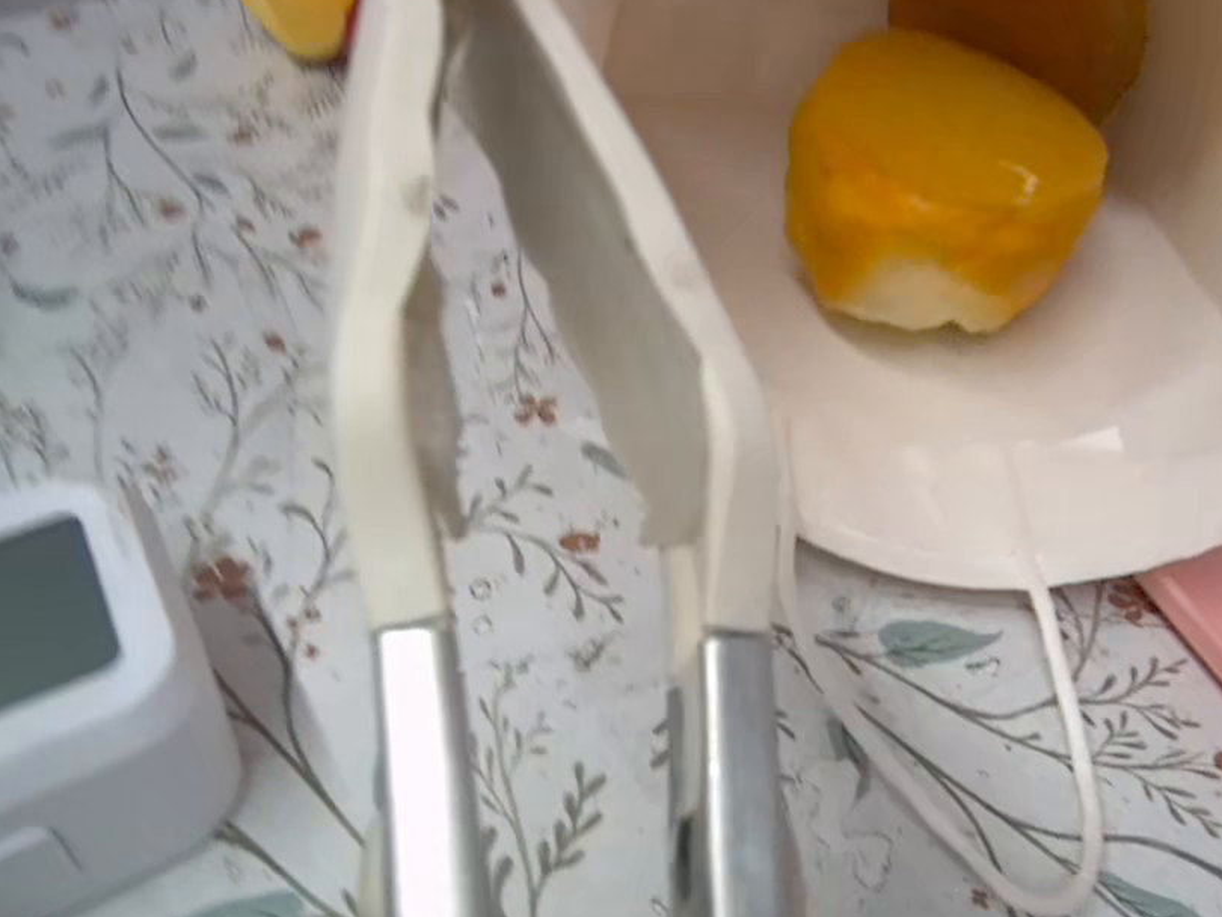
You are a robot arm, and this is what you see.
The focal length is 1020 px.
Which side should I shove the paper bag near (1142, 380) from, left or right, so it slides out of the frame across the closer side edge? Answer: Left.
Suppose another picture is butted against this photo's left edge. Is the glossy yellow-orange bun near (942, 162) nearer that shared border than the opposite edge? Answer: No.
